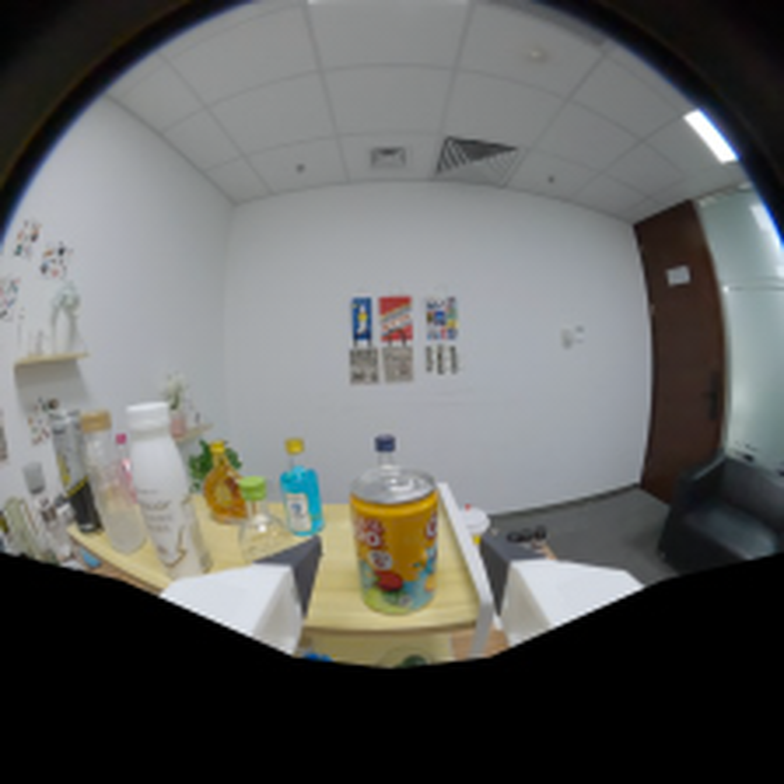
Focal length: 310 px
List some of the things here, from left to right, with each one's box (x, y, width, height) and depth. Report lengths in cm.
white bottle: [126, 402, 84, 179]; 16.9 cm
green potted plant: [189, 441, 53, 53]; 127.7 cm
amber glass bottle: [203, 441, 42, 81]; 28.2 cm
clear bottle green cap: [238, 476, 28, 24]; 17.2 cm
blue liquid bottle: [280, 438, 42, 98]; 27.0 cm
yellow beverage can: [350, 438, 88, 178]; 15.8 cm

